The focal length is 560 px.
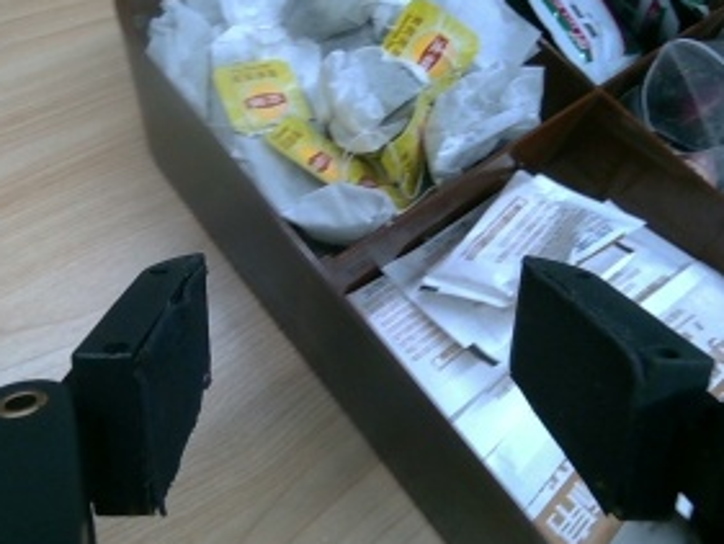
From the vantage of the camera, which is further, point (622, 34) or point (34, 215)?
point (622, 34)

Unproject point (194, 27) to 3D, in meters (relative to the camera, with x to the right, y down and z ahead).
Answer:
(-0.060, -0.087, 0.193)

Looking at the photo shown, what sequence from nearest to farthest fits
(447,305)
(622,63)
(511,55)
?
1. (447,305)
2. (511,55)
3. (622,63)

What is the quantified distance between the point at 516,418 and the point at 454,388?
0.021m

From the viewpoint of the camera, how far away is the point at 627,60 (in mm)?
240

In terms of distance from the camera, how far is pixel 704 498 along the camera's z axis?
7.0 centimetres

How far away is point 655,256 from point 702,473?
148 mm

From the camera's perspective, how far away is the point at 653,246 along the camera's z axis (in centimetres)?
20.7

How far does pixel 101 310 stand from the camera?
18.3 centimetres

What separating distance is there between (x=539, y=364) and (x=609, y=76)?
0.169 meters

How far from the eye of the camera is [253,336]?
7.51 inches

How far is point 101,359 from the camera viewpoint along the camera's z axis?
0.066 m

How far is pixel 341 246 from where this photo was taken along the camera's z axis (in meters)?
0.169

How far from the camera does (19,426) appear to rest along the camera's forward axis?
6.0 cm

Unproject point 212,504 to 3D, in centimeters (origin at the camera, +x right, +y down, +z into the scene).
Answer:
(-4.5, 7.0, 16.6)

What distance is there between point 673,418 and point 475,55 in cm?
16.0

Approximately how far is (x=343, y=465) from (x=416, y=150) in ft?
0.341

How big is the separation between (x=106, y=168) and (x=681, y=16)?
23.9cm

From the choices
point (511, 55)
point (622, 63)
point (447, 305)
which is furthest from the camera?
point (622, 63)

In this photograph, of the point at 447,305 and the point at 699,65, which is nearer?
the point at 447,305

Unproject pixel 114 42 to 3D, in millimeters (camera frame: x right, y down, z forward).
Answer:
(-108, -100, 232)

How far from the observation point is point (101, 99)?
0.718 ft

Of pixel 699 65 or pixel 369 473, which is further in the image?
pixel 699 65
